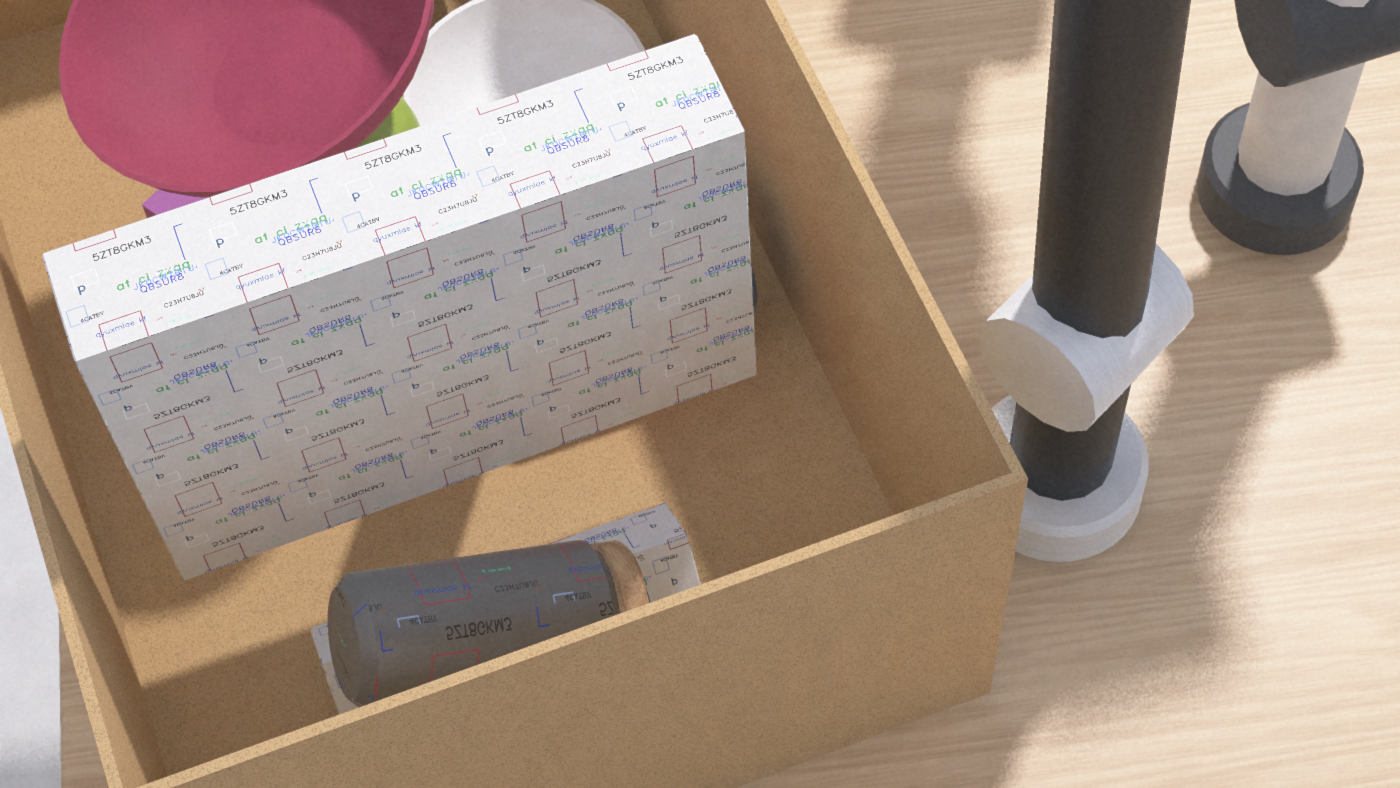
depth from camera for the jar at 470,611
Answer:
Roughly 115 centimeters.
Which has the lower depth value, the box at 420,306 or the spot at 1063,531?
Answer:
The box at 420,306.
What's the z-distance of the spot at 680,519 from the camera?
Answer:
Roughly 132 centimeters.
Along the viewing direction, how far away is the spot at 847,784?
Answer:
Roughly 124 centimeters.
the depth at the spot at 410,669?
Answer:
Roughly 114 centimeters.
